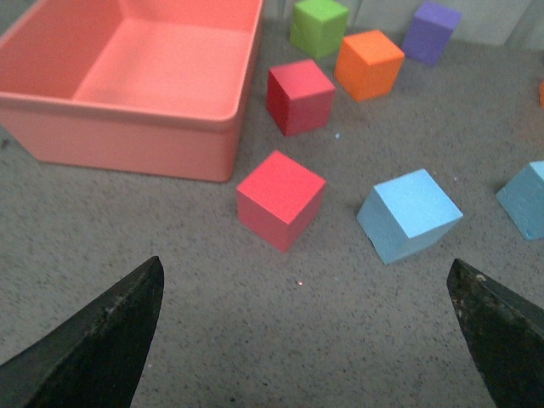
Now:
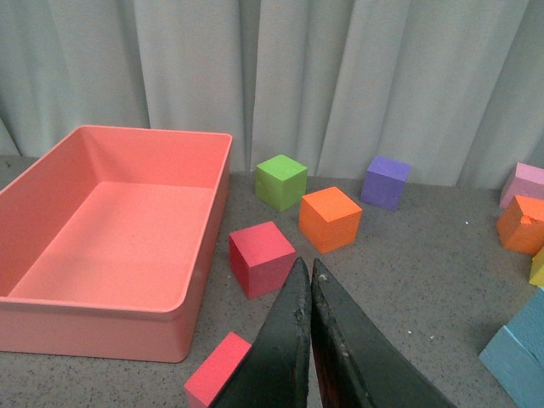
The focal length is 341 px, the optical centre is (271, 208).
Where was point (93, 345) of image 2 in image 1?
[147, 159]
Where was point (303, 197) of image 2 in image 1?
[344, 39]
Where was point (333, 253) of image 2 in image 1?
[368, 102]
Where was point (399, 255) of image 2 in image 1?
[434, 108]
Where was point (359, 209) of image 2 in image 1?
[402, 55]
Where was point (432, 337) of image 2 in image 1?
[455, 179]
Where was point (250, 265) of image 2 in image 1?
[291, 97]
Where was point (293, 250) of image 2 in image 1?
[333, 87]
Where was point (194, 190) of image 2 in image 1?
[225, 33]
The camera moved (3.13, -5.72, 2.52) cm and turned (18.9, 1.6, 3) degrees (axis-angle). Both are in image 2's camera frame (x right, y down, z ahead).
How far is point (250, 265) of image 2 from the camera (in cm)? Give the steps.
Same point in image 1: (291, 97)
Lens distortion: small
Without the rotation = (291, 97) rotated by (-18.9, -1.6, -3) degrees = (278, 213)
Disparity in y = 213 - 265 = -52 px
Pixels from centre = 213 - 208 = 5 px
Depth = (focal length * move down - pixels from centre * move ahead) / disparity = (341 * (-5.72) - 5 * 2.52) / (-52) = (-1950.52 - 12.6) / (-52) = -1963.12 / (-52) = 37.8 cm
